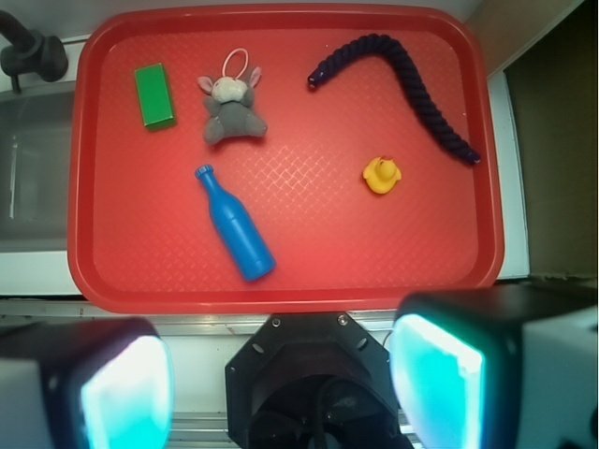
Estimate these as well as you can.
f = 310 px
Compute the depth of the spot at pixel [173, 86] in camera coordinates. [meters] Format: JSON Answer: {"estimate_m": 0.299}
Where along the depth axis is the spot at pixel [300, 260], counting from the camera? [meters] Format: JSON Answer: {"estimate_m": 0.290}
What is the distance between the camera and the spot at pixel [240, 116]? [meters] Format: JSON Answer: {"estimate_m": 0.266}
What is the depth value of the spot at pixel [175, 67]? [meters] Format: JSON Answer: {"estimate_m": 0.300}
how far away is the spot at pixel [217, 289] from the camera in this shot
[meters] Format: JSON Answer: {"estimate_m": 0.289}
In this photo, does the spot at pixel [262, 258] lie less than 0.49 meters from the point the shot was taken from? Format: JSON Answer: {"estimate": true}
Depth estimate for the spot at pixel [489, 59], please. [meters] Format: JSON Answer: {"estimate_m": 0.283}
